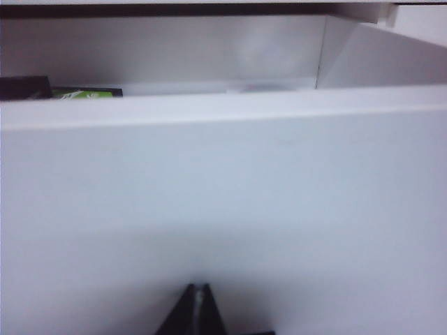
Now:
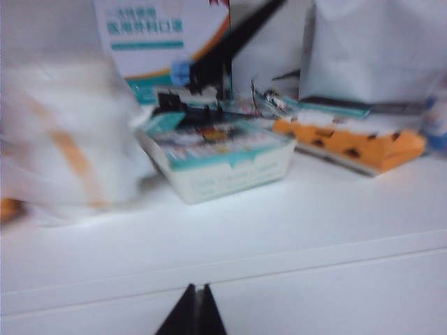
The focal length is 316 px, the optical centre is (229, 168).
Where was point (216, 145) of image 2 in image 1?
out of view
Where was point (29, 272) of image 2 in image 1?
out of view
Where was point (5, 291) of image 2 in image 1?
out of view
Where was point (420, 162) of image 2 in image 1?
out of view
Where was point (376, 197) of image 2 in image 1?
out of view
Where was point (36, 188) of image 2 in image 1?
out of view
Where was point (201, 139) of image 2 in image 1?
out of view
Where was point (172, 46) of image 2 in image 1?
out of view
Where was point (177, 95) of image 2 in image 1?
out of view
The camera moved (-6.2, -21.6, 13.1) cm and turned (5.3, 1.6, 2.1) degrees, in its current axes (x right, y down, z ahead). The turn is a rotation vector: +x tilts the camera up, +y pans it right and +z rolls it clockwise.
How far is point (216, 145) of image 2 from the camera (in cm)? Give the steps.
Same point in image 1: out of view, so can't triangulate
Depth by eye ~ 29.6 cm
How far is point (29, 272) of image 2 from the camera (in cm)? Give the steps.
Same point in image 1: out of view, so can't triangulate
Depth by eye ~ 21.1 cm
